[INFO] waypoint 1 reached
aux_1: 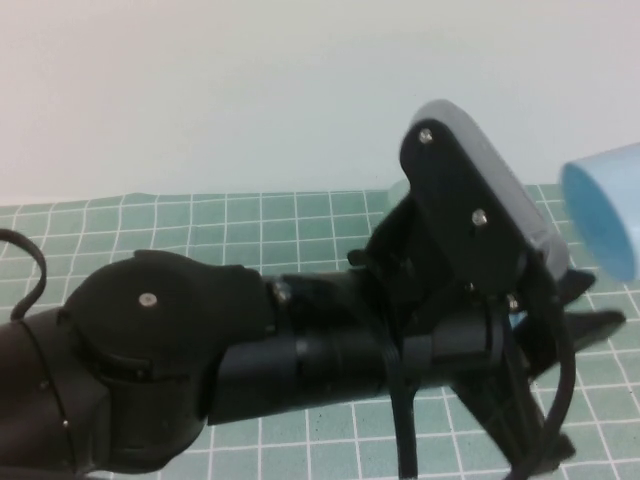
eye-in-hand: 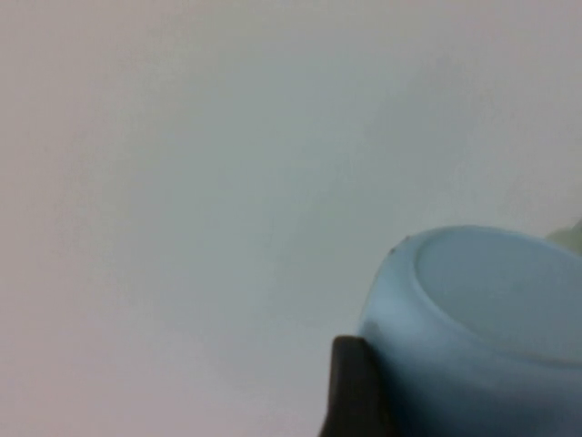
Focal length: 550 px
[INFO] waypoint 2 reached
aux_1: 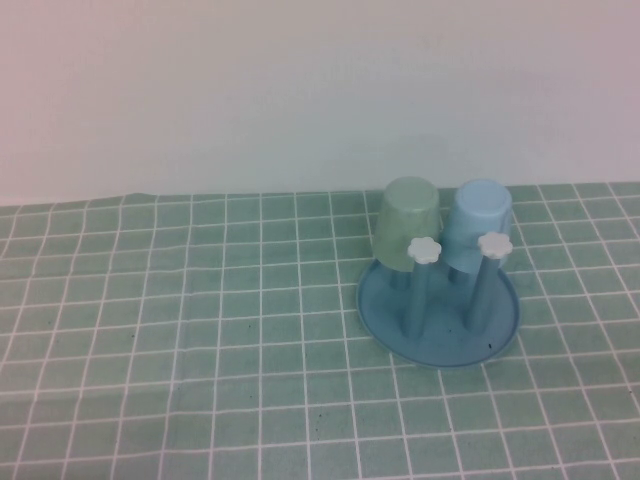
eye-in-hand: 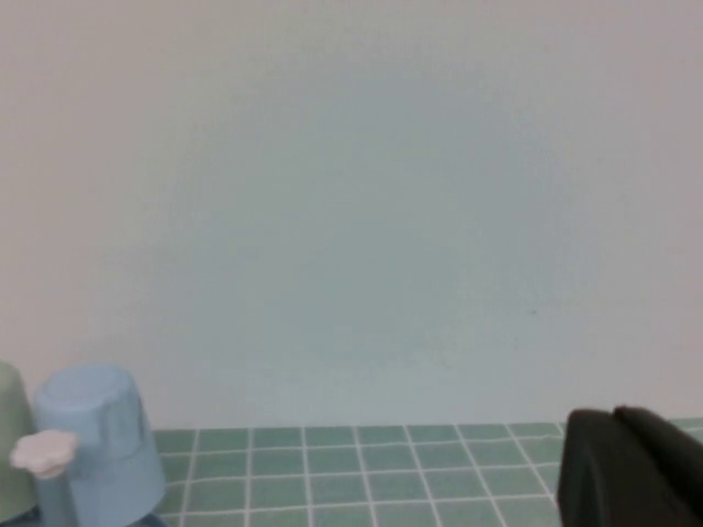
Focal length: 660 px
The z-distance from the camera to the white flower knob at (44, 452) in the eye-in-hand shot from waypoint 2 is 30.5 cm.
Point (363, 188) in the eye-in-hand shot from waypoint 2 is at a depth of 46.2 cm.
